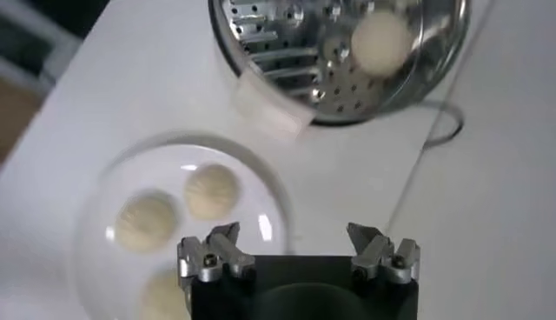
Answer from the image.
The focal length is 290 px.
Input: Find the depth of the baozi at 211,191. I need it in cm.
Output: About 41.3 centimeters
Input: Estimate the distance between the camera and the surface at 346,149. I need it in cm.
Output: About 46.4 centimeters
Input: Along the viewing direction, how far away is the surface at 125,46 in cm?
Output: About 41.4 centimeters
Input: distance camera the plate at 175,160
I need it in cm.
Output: About 41.0 centimeters
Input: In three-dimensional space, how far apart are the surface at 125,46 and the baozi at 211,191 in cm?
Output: About 24.8 centimeters
